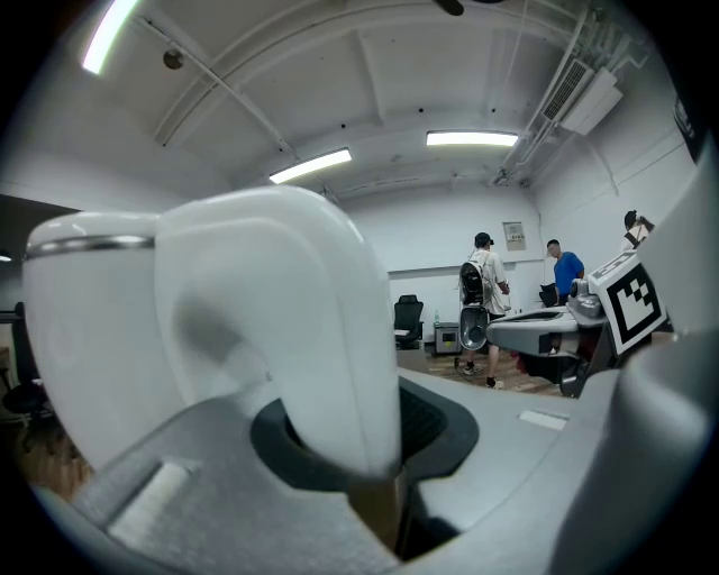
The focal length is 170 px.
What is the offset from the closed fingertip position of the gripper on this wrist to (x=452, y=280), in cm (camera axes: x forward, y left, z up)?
(267.8, -163.5, 16.6)

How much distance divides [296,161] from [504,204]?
384.4 cm

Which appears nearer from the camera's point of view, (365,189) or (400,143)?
(400,143)

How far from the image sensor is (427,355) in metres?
2.550

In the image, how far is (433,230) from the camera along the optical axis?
9.267 feet

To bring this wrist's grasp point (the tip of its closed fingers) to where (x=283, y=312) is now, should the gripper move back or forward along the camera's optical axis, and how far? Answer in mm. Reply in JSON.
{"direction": "back", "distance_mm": 63}

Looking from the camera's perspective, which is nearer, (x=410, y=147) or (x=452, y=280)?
(x=410, y=147)

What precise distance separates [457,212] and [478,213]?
0.395 meters

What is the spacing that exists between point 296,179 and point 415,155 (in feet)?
6.871

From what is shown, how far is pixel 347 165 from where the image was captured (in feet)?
8.180

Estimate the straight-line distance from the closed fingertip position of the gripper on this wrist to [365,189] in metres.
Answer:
3.411

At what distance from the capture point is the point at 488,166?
2135mm

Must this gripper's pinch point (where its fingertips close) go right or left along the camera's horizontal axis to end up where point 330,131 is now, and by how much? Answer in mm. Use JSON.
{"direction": "left", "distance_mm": 401}

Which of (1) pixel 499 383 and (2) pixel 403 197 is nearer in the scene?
(1) pixel 499 383

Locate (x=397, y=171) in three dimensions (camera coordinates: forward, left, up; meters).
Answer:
(2.547, -0.644, 1.986)

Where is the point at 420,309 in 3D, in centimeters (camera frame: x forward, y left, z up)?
(271.2, -101.7, -38.2)

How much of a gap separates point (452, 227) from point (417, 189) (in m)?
0.978

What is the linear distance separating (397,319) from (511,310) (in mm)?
2182

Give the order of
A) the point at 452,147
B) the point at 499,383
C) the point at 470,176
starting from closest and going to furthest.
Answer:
the point at 499,383 → the point at 452,147 → the point at 470,176

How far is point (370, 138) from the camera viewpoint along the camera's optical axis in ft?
6.443

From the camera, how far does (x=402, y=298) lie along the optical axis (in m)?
2.975

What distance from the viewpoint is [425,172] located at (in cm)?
242.2

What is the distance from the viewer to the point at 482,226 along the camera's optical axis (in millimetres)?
2592

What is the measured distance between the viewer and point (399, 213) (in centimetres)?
296.3

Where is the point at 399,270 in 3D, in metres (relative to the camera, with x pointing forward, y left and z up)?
(2.996, -0.717, 0.298)

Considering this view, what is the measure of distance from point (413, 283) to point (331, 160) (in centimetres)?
232.2

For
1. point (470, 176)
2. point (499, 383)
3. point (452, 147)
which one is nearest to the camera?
point (499, 383)
